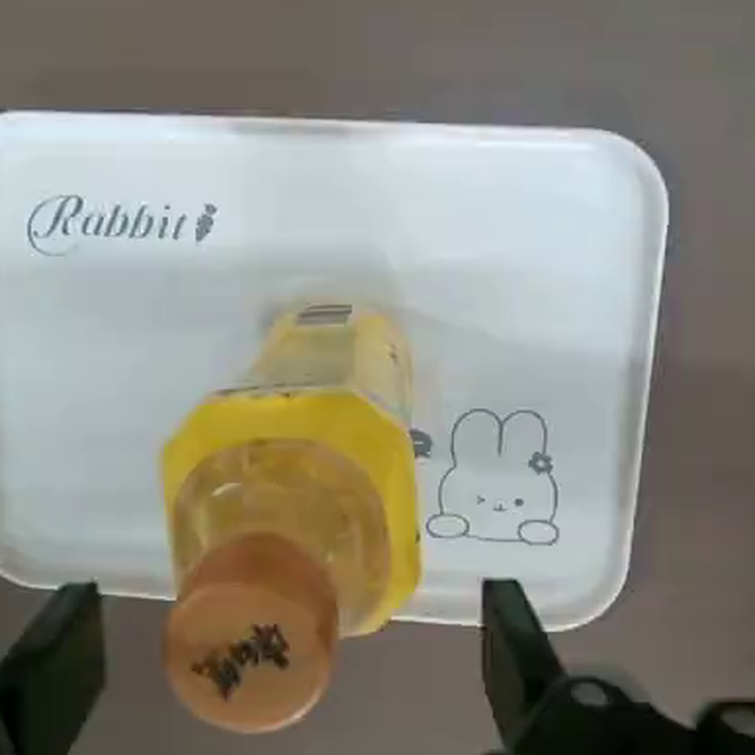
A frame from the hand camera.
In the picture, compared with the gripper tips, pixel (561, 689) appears lower.
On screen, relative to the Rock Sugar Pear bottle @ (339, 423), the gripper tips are lower.
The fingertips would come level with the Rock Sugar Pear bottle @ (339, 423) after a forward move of 0.015 m.
